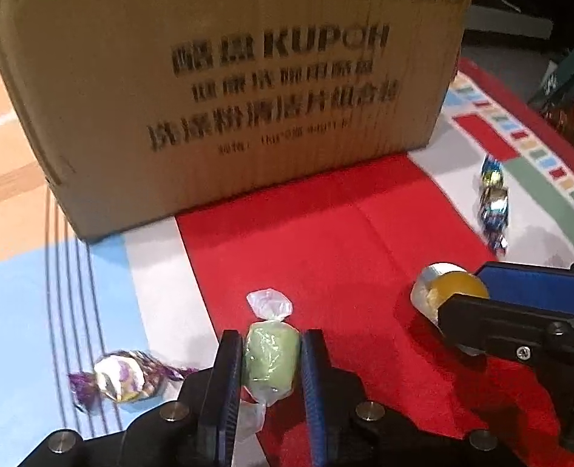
Quick one: the spot at (53, 2) or the spot at (165, 119), which is farther out from the camera? Answer in a sentence.
The spot at (165, 119) is further.

Quick one: the spot at (384, 151) or the spot at (131, 112), which is farther out from the camera? Answer in a sentence.
The spot at (384, 151) is further.

Quick one: the spot at (35, 168) or the spot at (455, 127), which is farther out from the camera? Answer in a sentence.
The spot at (455, 127) is further.

